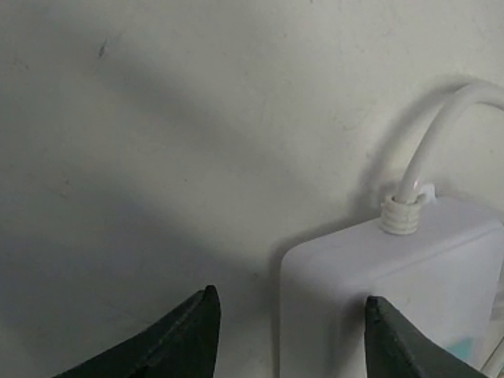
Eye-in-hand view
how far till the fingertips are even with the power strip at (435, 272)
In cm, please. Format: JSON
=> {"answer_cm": 1.7}
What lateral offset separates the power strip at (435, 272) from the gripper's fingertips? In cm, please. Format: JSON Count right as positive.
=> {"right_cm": 4.3}
